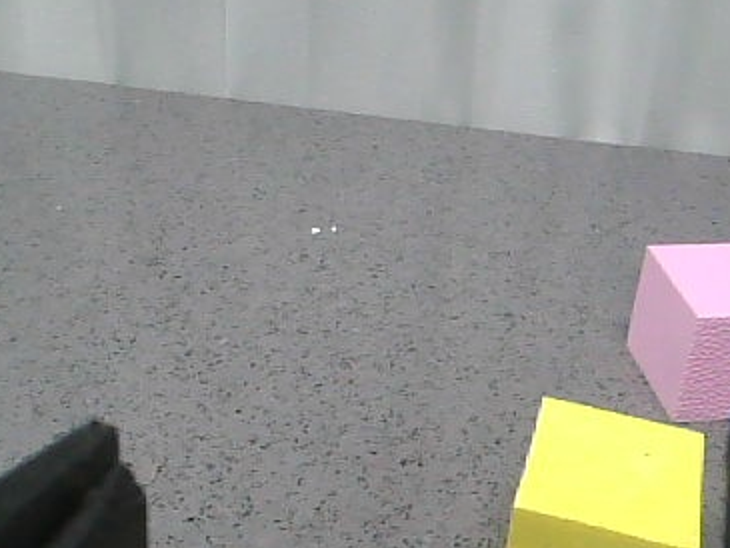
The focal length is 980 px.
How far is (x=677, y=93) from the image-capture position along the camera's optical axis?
0.692 meters

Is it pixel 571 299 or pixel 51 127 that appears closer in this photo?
pixel 571 299

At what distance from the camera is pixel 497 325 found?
0.507m

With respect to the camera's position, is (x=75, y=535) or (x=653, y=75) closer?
(x=75, y=535)

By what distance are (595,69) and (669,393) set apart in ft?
1.056

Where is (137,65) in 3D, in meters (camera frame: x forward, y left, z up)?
(0.754, 0.168, 0.155)

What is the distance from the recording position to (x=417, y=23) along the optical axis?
70.1cm

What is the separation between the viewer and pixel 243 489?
40.2 cm

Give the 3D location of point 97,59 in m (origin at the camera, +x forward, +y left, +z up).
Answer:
(0.757, 0.198, 0.160)

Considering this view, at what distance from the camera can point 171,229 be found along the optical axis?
578mm

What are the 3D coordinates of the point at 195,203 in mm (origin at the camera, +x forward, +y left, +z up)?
(608, 102, 43)

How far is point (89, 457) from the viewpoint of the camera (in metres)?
0.095

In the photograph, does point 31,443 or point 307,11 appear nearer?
point 31,443

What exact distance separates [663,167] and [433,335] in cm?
27.9

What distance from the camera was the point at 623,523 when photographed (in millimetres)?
306

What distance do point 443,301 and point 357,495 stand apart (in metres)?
0.153

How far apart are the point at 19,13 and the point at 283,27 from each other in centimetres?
19.6

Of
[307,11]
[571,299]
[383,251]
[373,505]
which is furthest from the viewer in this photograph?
[307,11]

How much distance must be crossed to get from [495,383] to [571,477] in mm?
144

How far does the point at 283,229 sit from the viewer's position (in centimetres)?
58.6

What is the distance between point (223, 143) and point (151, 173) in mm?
63

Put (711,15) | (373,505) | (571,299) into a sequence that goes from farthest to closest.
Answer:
(711,15), (571,299), (373,505)

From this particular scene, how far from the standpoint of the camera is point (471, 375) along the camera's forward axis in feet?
1.543
